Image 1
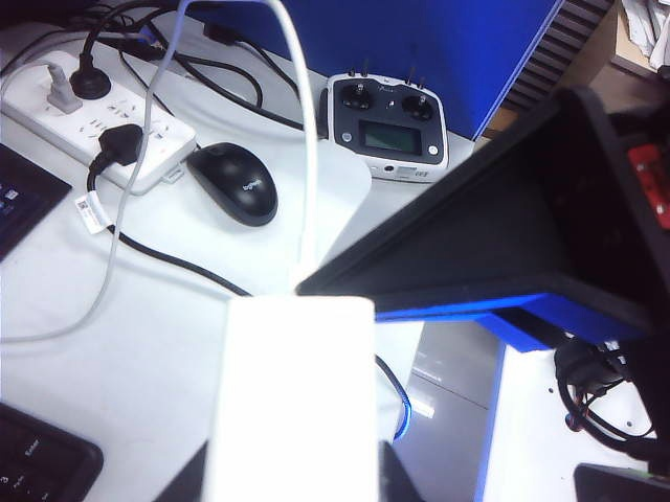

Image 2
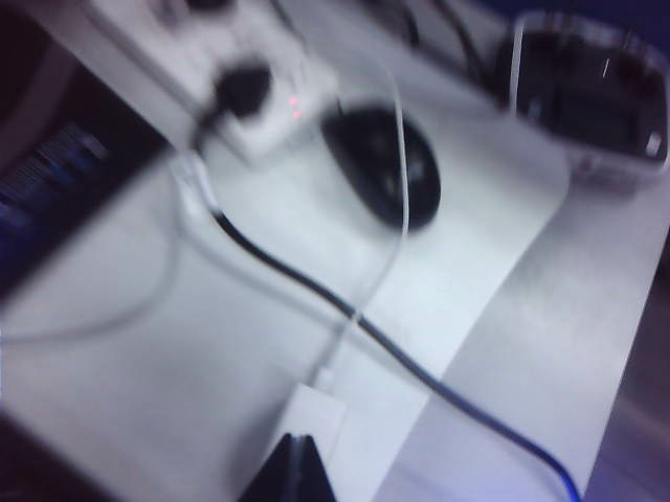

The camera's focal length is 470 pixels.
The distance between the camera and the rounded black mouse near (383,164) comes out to 31 cm.
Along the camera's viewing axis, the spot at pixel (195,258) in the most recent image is 30 cm out.
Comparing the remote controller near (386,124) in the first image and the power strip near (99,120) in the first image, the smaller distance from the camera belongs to the power strip.
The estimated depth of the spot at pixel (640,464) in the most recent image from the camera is 38 cm.
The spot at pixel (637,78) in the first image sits 139 cm from the camera.
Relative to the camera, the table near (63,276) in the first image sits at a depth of 40 cm.
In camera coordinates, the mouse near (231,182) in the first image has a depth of 46 cm.
